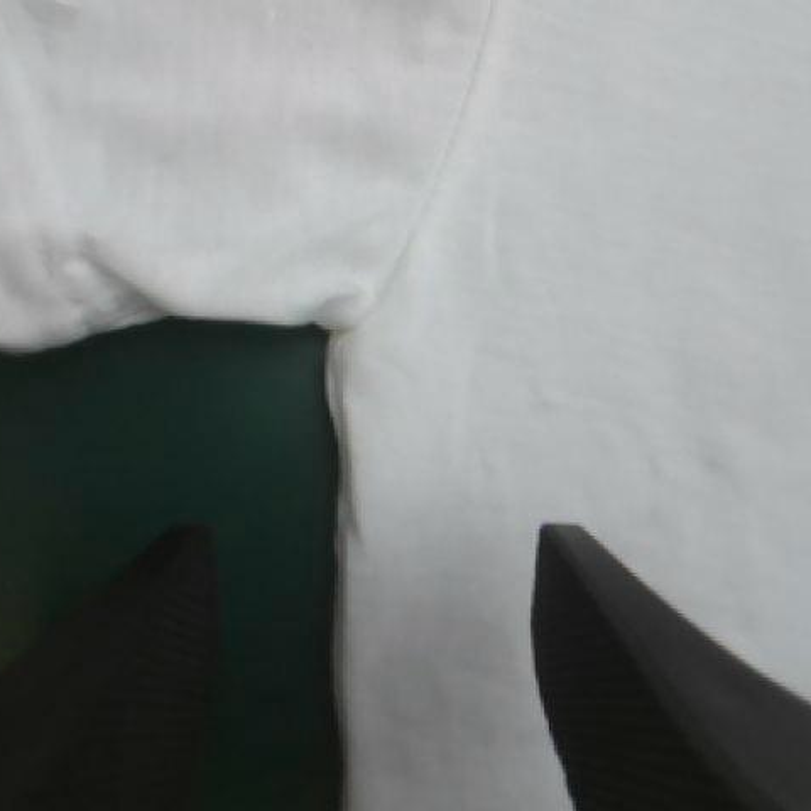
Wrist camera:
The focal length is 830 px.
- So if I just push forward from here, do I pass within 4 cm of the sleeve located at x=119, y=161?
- No
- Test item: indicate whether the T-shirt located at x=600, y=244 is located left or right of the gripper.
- Right
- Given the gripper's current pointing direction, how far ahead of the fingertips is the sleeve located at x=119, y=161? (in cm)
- 3.6 cm
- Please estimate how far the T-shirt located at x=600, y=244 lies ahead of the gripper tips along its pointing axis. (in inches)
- 1.8 in
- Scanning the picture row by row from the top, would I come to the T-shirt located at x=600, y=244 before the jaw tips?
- Yes
